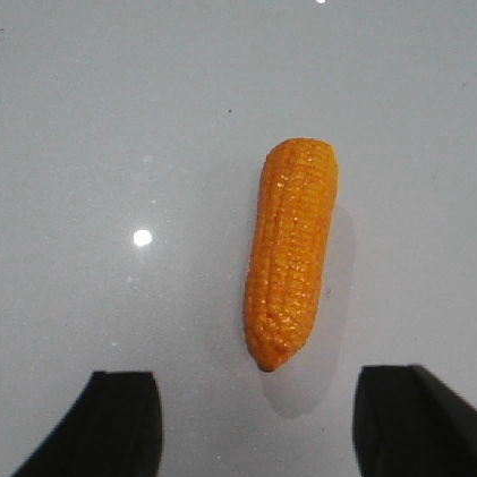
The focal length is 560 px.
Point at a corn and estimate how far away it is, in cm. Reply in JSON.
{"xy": [299, 178], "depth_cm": 29.8}
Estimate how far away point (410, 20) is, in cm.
41.7
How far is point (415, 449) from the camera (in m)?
0.089
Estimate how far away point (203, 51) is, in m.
0.412
